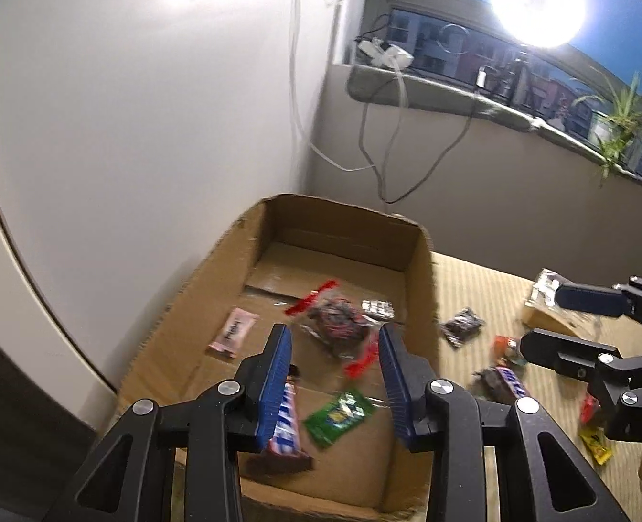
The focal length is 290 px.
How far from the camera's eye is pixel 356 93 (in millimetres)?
535

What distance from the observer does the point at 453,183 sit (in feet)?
1.974

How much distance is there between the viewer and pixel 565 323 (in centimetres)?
23.4

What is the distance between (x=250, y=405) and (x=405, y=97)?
61.0 centimetres

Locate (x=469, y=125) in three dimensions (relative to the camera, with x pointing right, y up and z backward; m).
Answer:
(0.309, 0.285, -0.513)

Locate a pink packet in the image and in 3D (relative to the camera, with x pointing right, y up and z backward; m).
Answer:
[234, 331], at (-0.071, -0.058, -0.230)

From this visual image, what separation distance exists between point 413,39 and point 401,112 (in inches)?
32.86

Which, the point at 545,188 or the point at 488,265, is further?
the point at 488,265

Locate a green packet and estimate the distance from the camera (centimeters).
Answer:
[338,417], 17.8 centimeters

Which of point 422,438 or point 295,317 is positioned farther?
point 295,317

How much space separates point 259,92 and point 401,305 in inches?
11.38

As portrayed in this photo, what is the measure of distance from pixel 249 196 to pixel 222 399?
1.102 ft

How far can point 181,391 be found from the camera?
178 mm

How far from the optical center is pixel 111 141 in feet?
0.452

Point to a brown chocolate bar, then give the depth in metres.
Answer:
(286,436), 0.151 metres

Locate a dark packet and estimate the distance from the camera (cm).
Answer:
(461, 325), 25.5 cm

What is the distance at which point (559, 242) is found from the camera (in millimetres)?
593

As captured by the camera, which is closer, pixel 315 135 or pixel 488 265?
pixel 315 135

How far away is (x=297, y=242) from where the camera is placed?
12.81 inches

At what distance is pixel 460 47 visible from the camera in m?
0.938

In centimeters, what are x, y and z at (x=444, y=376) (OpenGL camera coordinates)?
(10.2, -9.8, -21.8)
